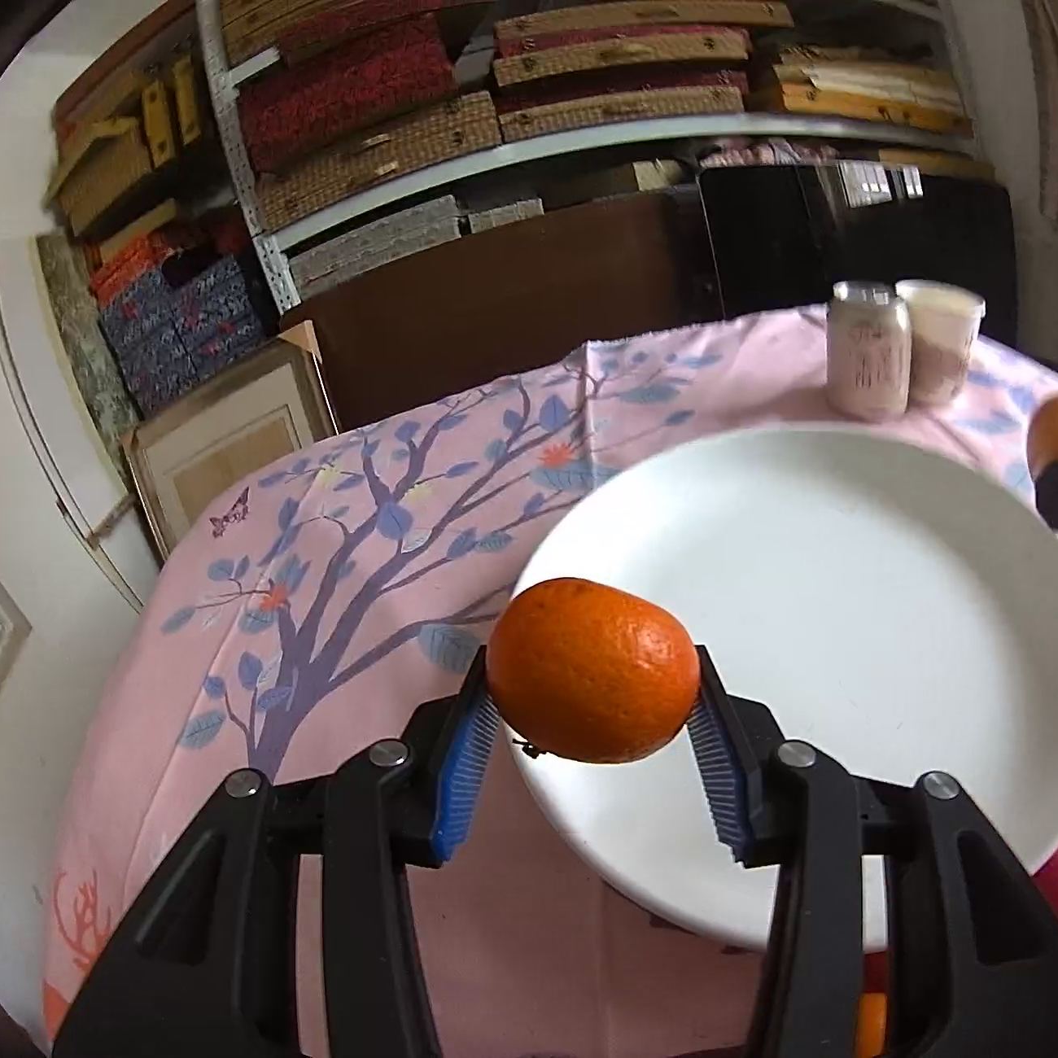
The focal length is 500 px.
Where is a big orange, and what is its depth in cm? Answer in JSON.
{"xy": [595, 674], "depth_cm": 8.8}
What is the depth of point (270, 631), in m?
0.272
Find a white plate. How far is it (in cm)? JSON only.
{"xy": [862, 585], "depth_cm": 20.3}
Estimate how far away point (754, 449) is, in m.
0.266
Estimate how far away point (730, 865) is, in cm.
12.4
